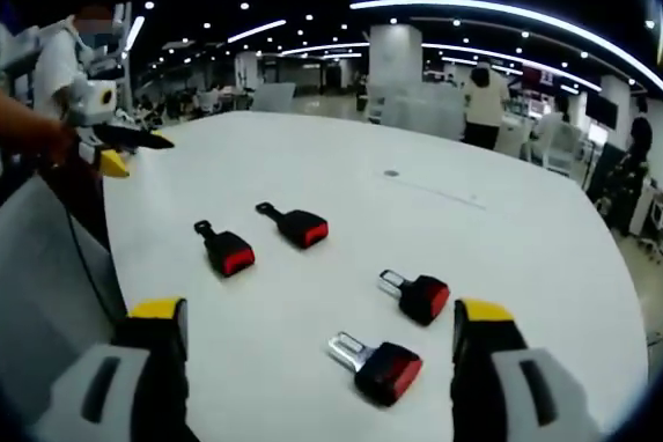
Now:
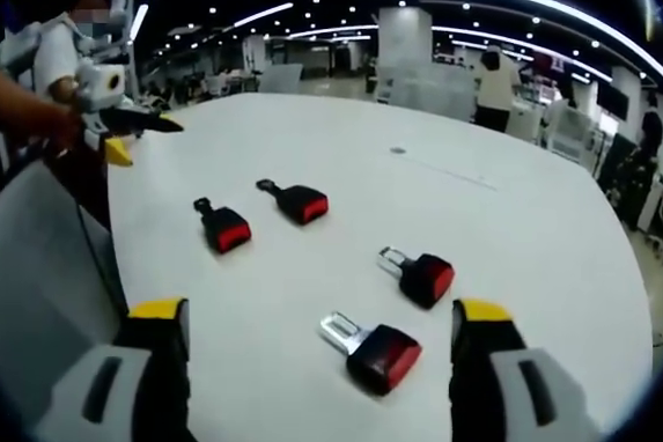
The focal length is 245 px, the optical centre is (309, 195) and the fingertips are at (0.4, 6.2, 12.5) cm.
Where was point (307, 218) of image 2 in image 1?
[308, 242]
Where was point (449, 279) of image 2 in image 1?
[445, 298]
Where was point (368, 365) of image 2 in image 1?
[374, 379]
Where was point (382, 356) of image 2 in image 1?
[387, 371]
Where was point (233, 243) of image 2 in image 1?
[237, 267]
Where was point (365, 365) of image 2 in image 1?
[371, 379]
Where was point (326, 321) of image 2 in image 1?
[333, 340]
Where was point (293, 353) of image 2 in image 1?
[302, 371]
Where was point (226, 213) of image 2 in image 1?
[229, 237]
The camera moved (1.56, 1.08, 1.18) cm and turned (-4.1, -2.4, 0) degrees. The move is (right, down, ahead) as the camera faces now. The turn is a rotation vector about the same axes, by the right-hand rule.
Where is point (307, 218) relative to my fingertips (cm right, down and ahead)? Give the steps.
Same point in image 1: (308, 242)
Lens distortion: small
Corrected for the turn = (308, 242) rotated by (4.1, 2.4, 0) degrees = (318, 224)
Disparity in x = 318 - 307 = 11 px
Pixels from centre = 318 - 309 = 9 px
Depth = (focal length * move right - pixels from centre * move ahead) / disparity = (245 * 1.56 - 9 * 1.18) / 11 = (382.2 - 10.62) / 11 = 371.58 / 11 = 33.8 cm
Right of the camera = (x - centre x) * depth / focal length = (307 - 309) * 33.8 / 245 = -0.3 cm
Down from the camera = (y - centre y) * depth / focal length = (218 - 195) * 33.8 / 245 = 3.2 cm
From the fingertips = (right, down, depth) - fingertips = (-0.3, 3.2, 33.8) - (0.4, 6.2, 12.5) = (-0.7, -3.0, 21.3) cm
Between the fingers? no
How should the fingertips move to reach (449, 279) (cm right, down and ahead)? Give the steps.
Same point in image 1: (445, 298)
Lens distortion: too large to triangulate
Estimated depth ~ 21.1 cm
Right of the camera ~ 14.4 cm
Down from the camera ~ 8.6 cm
From the fingertips = (right, down, depth) - fingertips = (14.4, 8.6, 21.1) - (0.4, 6.2, 12.5) = (14.0, 2.4, 8.6) cm
Between the fingers? no
